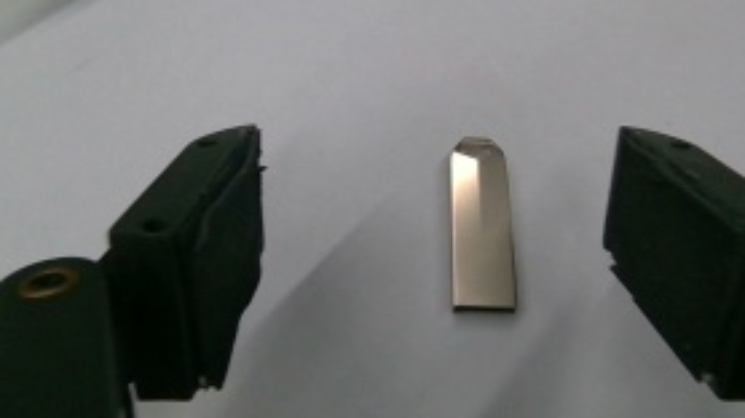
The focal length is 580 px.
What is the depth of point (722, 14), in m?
0.157
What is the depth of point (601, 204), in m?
0.126
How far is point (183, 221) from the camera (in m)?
0.069
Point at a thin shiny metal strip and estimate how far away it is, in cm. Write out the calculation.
Position in the image: (481, 245)
Endpoints: (454, 224), (511, 223)
Size in pixels = √((511 - 454)² + (224 - 223)²) = 57 px
Actual size ≈ 1.2 cm
Depth = focal length · actual size / size in pixels = 580 · 1.2 / 57 = 12.2 cm
